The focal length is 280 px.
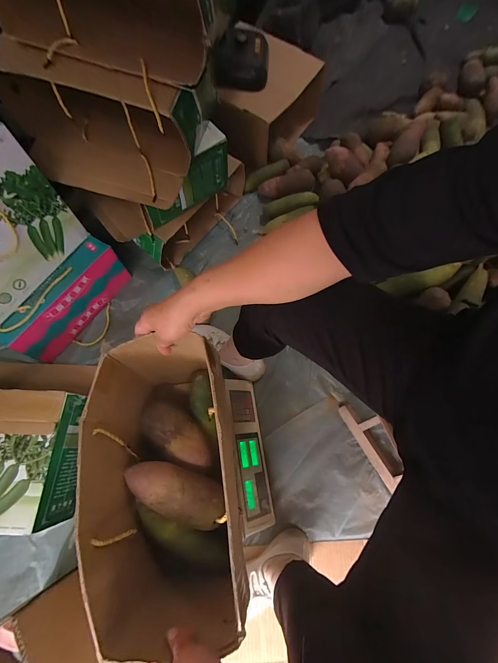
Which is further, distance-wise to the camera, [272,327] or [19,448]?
[19,448]

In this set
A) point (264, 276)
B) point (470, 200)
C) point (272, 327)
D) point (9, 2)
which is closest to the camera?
point (470, 200)

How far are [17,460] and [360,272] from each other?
70.9 cm

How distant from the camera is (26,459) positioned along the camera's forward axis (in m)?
0.550

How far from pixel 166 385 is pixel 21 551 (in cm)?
49.7

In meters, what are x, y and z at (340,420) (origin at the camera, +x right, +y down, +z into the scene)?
(0.242, 0.237, 0.703)

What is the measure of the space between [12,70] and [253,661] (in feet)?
4.058

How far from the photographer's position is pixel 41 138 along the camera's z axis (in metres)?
0.696

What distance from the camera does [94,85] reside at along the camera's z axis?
549mm

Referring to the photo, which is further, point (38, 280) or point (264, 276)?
point (38, 280)

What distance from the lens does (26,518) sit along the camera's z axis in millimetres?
510

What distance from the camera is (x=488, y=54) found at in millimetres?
1260

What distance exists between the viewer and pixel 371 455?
0.656 metres

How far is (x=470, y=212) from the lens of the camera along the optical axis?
209mm

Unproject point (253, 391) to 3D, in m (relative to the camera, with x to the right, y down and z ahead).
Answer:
(0.014, 0.162, 0.716)

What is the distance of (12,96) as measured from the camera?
2.170 ft

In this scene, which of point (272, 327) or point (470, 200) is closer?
point (470, 200)

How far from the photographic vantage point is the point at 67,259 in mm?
735

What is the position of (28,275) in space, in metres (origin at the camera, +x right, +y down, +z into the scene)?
(-0.512, -0.124, 0.679)

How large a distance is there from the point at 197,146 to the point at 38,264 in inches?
18.31

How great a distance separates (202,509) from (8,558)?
546 millimetres

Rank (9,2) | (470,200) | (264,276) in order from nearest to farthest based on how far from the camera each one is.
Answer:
(470,200), (264,276), (9,2)

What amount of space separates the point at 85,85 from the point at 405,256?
643 millimetres
